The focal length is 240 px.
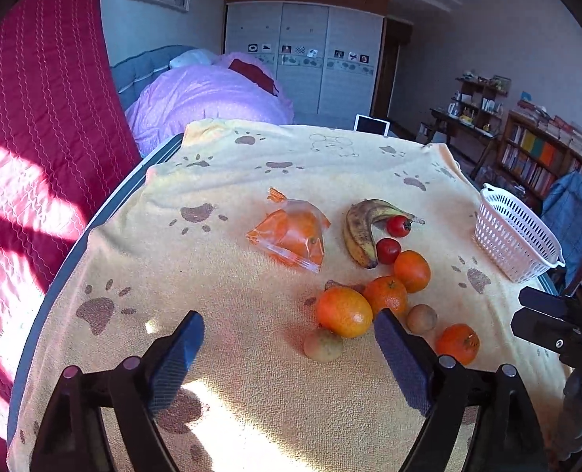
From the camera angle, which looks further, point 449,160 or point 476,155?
point 476,155

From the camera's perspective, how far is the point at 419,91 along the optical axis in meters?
3.344

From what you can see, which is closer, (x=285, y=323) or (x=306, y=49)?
(x=285, y=323)

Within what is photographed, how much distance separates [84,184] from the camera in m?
0.616

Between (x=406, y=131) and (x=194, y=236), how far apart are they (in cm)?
475.1

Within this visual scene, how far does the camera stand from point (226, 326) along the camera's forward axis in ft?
0.594

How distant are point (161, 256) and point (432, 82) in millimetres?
4478

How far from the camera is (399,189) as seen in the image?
37.0cm

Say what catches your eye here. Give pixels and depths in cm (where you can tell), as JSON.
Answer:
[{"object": "spotted banana", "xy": [361, 230], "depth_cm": 24.9}, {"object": "yellow paw-print towel", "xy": [252, 380], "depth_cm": 14.7}, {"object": "red quilted cover", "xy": [34, 143]}]

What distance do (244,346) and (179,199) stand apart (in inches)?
8.75

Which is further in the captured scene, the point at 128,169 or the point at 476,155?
the point at 476,155

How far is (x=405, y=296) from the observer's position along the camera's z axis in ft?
0.606

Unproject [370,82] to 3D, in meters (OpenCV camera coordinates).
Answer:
(1.236, -2.409, 3.100)

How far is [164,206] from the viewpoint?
290mm

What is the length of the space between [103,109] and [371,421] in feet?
3.904

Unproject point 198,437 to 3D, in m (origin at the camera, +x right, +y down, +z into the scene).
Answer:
(-0.060, 0.130, 0.108)

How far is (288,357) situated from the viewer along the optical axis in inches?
6.51

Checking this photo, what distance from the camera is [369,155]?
477mm
